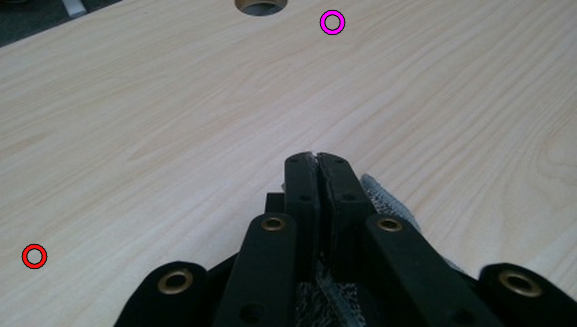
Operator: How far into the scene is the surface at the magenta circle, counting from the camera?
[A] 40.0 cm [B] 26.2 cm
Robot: B
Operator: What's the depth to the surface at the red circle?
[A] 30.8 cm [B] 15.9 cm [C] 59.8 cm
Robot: B
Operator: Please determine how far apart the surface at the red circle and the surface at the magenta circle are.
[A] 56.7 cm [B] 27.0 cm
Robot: B
